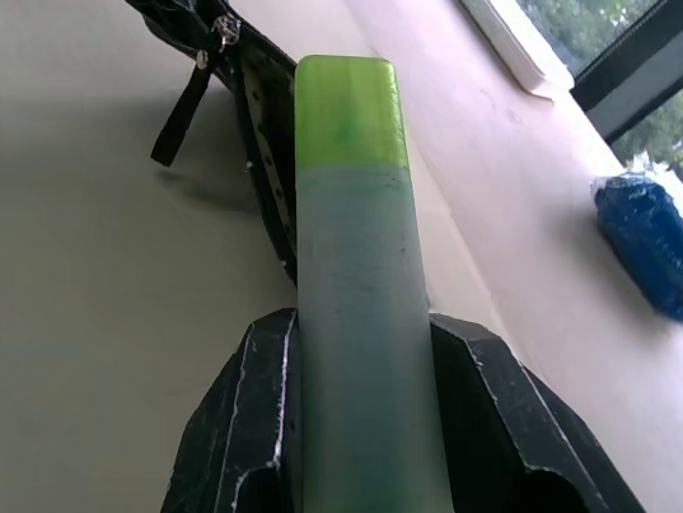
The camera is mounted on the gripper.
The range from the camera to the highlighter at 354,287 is 9.1 cm.
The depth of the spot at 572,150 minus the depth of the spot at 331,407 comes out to 47.5 cm.
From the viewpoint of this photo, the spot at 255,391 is 6.7 cm away.
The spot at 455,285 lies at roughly 30.0 cm from the camera.
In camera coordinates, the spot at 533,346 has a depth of 30.6 cm.
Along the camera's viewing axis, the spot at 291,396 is 7.1 cm out.
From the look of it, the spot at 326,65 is 11.4 cm from the camera.
